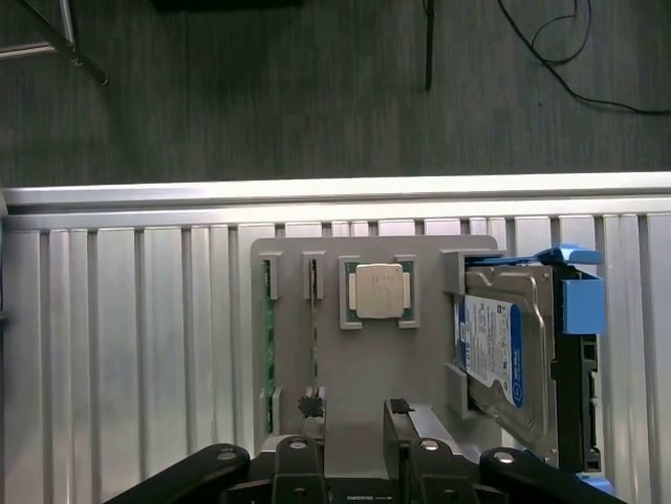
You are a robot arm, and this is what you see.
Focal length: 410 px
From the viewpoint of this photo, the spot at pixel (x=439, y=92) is 123 centimetres away.
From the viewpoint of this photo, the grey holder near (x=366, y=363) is 34 centimetres away.
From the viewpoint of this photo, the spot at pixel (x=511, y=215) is 36 centimetres away.
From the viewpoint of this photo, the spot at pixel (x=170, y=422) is 34 centimetres away.
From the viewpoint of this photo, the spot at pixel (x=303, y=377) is 34 centimetres away.
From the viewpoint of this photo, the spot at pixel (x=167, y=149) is 119 centimetres away.
